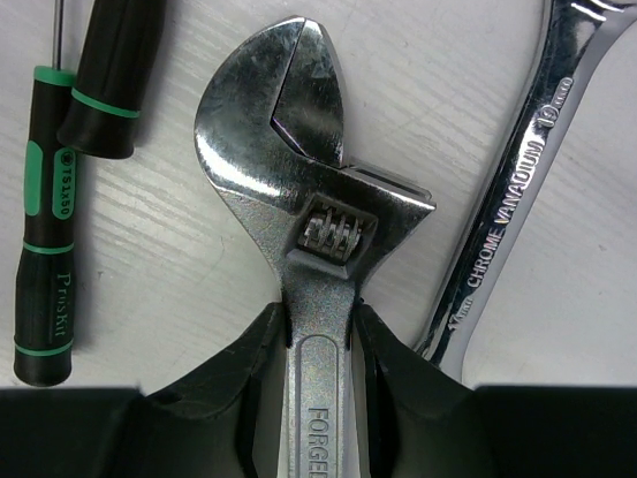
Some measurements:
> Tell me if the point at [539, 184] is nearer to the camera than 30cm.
Yes
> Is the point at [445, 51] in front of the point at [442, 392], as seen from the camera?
No
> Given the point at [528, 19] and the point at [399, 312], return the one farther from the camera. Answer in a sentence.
That would be the point at [399, 312].
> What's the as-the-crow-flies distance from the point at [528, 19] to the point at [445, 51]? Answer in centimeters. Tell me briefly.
Straight line: 2.2cm.
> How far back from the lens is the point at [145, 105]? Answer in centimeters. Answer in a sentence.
That's 12.6cm.
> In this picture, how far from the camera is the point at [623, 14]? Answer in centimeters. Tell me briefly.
Approximately 11.4cm.
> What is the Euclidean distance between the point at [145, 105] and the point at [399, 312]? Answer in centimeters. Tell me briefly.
About 10.0cm apart.
